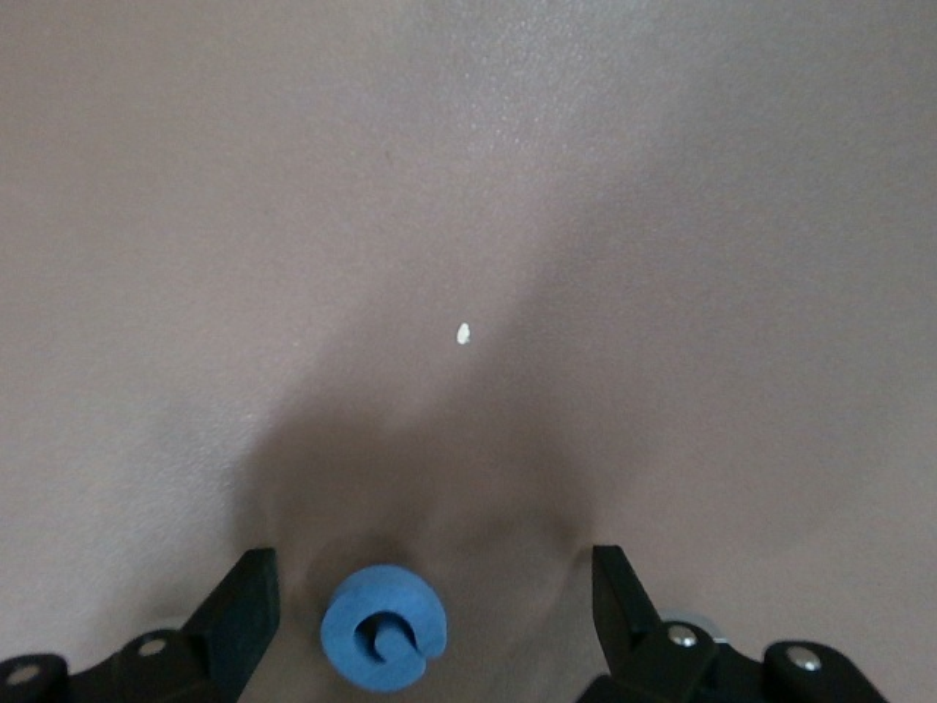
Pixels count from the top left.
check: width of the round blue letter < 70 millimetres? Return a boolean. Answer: True
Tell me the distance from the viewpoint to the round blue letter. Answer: 150 millimetres
